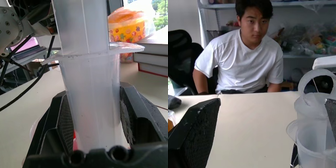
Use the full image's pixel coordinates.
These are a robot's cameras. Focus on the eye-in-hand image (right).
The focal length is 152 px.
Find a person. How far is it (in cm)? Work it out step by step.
Pixel: (246, 58)
Opposite edges: (205, 48), (279, 45)
Size in the image = sqrt((279 - 205)^2 + (48 - 45)^2) = 74 px
True size ≈ 46.6 cm
Depth = focal length * true size / size in the image = 152 * 46.6 / 74 = 95.7 cm
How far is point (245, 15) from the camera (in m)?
0.764
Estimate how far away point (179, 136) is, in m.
0.060
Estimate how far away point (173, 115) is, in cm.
45.9
